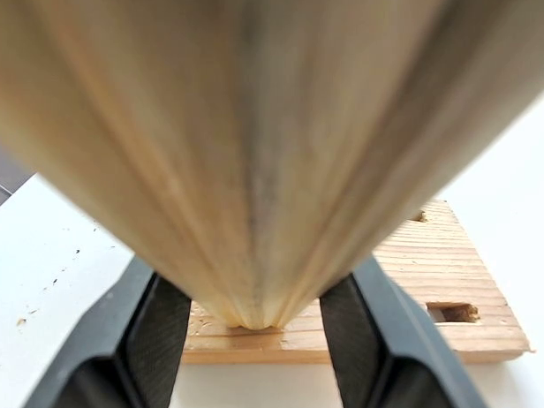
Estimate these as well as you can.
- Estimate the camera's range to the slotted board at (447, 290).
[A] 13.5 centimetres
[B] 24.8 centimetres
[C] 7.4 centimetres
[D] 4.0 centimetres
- [A] 13.5 centimetres
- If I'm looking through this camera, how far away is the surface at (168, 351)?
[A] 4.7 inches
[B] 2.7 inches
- [B] 2.7 inches
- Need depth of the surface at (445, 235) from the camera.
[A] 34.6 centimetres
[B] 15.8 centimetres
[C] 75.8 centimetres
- [B] 15.8 centimetres
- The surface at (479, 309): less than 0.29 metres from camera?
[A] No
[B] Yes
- [B] Yes
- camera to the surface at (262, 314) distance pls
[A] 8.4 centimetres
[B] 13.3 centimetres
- [A] 8.4 centimetres
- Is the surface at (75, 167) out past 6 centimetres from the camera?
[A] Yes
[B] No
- [B] No
